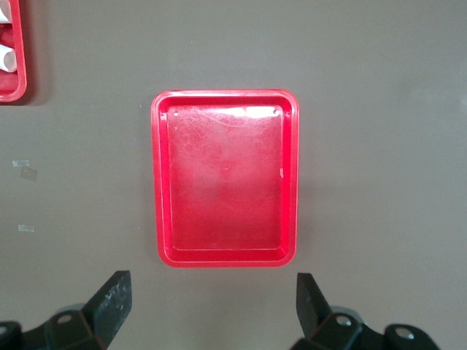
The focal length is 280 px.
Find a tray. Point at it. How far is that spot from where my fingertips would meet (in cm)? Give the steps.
Where the fingertips would meet: at (216, 278), depth: about 16.4 cm
Tray: at (225, 179), depth: about 55.0 cm
Forward = object depth - fingertip depth = 55.0 - 16.4 = 38.6 cm
Right of the fingertips: about -0.9 cm
Down from the fingertips: about -5.4 cm
Distance = sqrt(forward^2 + right^2 + down^2) = sqrt(38.6^2 + (-0.9)^2 + (-5.4)^2) = 39.0 cm
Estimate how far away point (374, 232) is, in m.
0.567
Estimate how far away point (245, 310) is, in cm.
59.1
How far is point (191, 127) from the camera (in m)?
0.536
